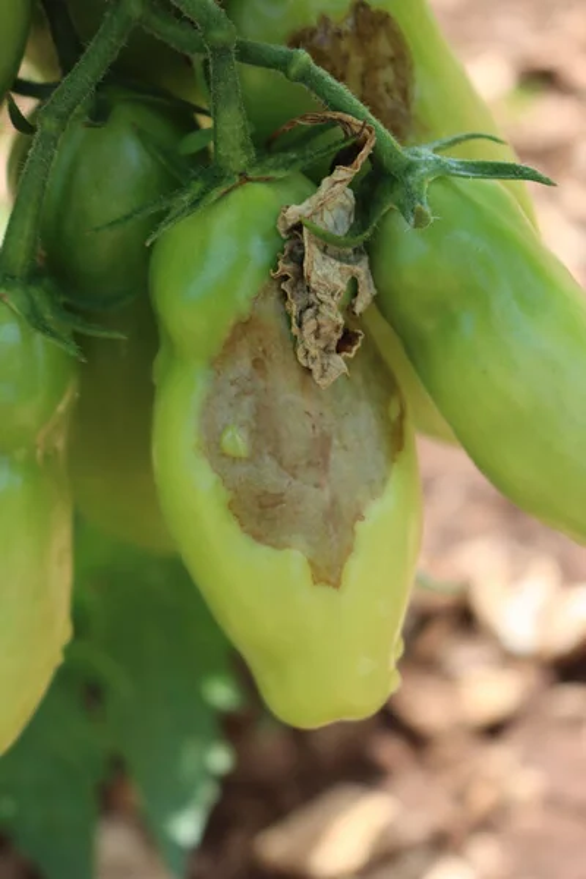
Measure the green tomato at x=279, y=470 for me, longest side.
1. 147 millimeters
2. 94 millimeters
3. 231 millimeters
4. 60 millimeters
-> 2. 94 millimeters
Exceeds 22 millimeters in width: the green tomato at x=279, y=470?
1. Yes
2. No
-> 1. Yes
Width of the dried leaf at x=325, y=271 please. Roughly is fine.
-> 16 millimeters
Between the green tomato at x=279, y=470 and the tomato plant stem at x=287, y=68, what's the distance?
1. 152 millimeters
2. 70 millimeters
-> 2. 70 millimeters
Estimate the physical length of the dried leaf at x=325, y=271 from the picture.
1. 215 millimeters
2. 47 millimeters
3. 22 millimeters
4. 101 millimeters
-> 2. 47 millimeters
